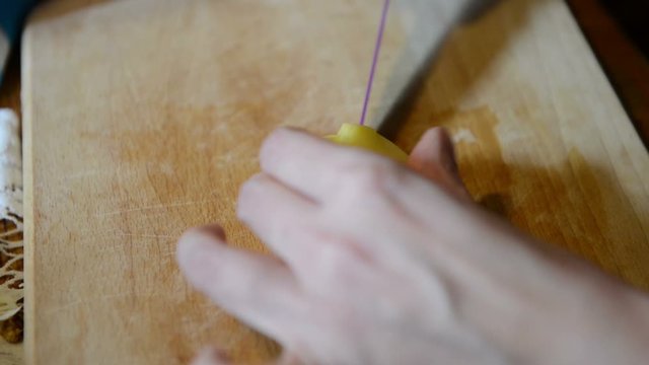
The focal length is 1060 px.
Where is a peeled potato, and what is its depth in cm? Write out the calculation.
Position in the image: (367, 141)
Endpoints: (338, 131), (407, 155)
Size in the image = sqrt((407 - 338)^2 + (155 - 131)^2) = 73 px
Actual size ≈ 3.8 cm
Depth = focal length * actual size / size in the image = 1060 * 3.8 / 73 = 55.2 cm
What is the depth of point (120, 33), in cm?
65.5
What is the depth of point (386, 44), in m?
0.656
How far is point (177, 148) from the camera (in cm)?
60.2
